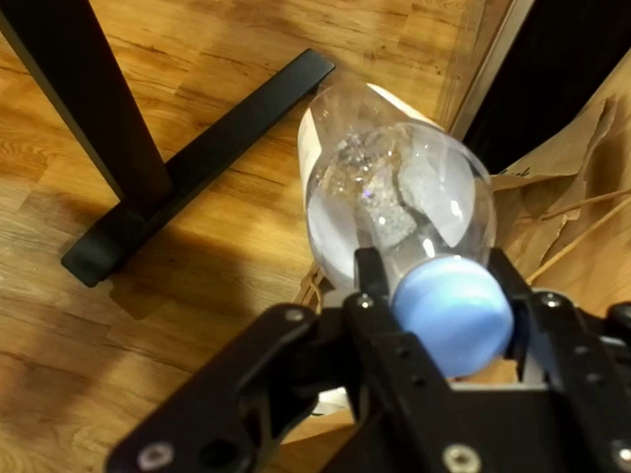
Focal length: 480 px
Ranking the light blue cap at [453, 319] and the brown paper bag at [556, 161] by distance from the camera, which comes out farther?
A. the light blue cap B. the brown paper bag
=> B. the brown paper bag
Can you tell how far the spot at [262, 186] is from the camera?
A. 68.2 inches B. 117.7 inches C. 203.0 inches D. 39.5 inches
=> D. 39.5 inches
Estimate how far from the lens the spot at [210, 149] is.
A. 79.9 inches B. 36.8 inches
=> B. 36.8 inches
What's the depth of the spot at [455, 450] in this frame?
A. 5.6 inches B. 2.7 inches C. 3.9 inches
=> B. 2.7 inches
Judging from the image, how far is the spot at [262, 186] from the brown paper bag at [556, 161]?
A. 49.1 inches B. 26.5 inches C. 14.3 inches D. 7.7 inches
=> B. 26.5 inches
